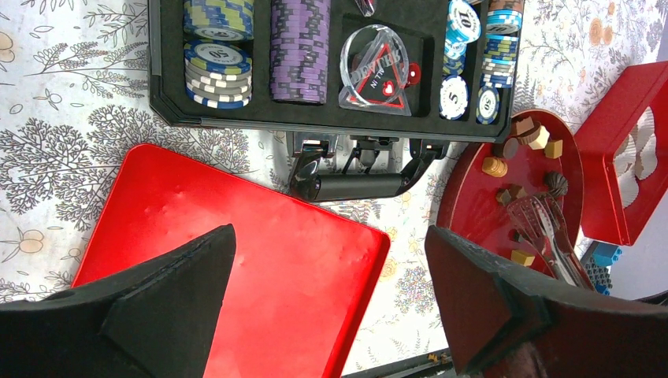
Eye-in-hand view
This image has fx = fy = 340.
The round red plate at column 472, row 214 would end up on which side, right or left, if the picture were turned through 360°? Right
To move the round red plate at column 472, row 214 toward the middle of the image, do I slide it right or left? Left
